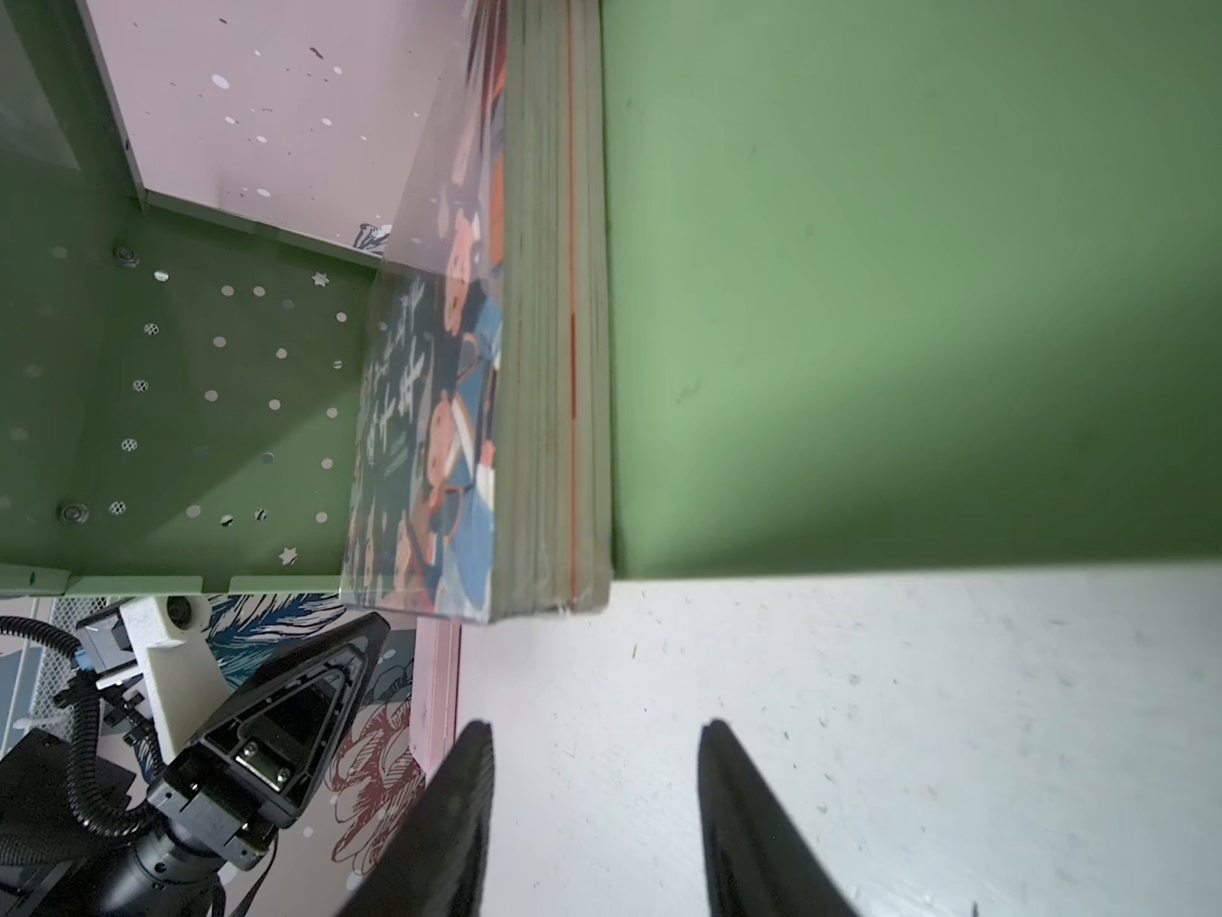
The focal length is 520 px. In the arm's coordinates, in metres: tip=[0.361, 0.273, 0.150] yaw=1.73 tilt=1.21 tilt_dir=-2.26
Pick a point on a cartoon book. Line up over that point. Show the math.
Cartoon book: pixel (483, 406)
Spot straight below the gripper: (969, 694)
Gap right in the image ≈ -0.005 m
Gap up in the image ≈ 0.059 m
Image right, in the arm's axes = (cos(yaw), sin(yaw)) = (cos(1.73), sin(1.73)) = (-0.159, 0.987)
Image up, in the arm's axes = (-sin(yaw), cos(yaw)) = (-0.987, -0.159)
Move = gap right × image right + gap up × image up = -0.005 × (-0.159, 0.987) + 0.059 × (-0.987, -0.159) = (-0.057, -0.014) m
Goal = tip + move = (0.361, 0.273) + (-0.057, -0.014) = (0.304, 0.259) m
Length of the move = √((-0.057)² + (-0.014)²) = 0.059 m
Lined up already (within 0.02 m)? 0.059 ≥ 0.02, so no
